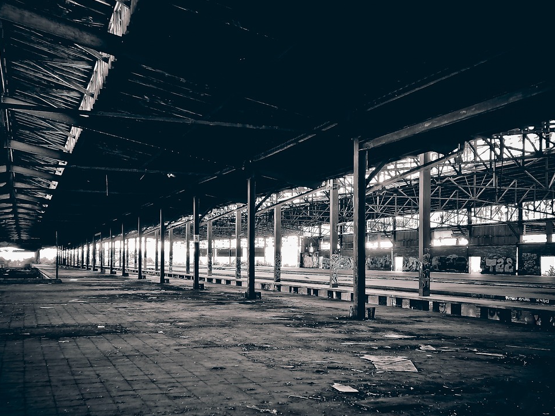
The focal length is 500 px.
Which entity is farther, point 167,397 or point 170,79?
point 170,79

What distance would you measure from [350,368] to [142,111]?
867 centimetres

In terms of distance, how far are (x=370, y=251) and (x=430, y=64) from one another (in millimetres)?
45450

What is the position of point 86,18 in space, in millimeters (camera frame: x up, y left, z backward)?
(3542, 3555, -9252)

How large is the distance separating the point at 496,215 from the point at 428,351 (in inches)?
1540

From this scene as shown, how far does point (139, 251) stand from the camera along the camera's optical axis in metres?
32.3

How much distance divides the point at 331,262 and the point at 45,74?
14.4 meters

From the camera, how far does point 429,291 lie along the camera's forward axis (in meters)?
19.8

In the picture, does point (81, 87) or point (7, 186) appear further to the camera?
point (7, 186)

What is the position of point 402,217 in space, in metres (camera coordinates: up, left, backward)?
(-1.00, -12.63, -51.40)

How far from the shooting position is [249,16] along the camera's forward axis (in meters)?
7.80

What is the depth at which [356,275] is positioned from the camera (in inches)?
477

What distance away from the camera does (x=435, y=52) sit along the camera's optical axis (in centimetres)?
853

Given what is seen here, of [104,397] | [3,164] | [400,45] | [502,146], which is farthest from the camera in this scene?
[502,146]

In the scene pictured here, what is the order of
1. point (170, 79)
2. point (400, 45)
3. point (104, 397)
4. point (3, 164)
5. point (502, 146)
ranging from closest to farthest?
1. point (104, 397)
2. point (400, 45)
3. point (170, 79)
4. point (3, 164)
5. point (502, 146)

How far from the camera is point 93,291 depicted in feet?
73.1

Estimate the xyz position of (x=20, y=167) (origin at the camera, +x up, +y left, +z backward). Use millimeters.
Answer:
(1653, 10509, -20136)

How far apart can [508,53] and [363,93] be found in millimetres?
3451

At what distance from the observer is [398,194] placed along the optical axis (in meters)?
42.4

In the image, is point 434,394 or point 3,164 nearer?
point 434,394

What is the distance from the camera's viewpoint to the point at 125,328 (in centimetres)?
1015

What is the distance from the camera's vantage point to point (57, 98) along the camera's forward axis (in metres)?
13.4

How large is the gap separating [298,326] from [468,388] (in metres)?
5.49
